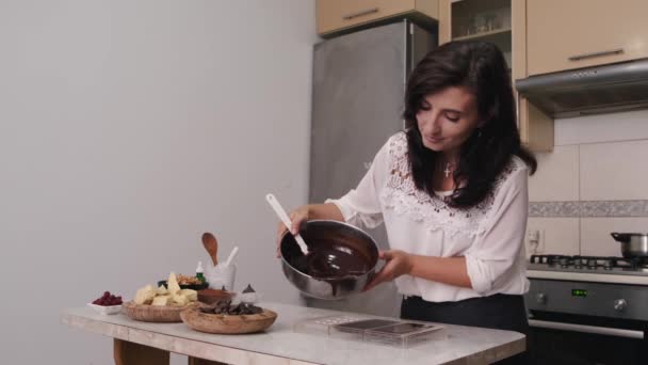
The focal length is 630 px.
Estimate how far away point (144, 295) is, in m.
1.307
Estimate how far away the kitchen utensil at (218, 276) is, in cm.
173.4
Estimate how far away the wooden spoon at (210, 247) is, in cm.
192.6
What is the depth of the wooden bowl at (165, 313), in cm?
127.2
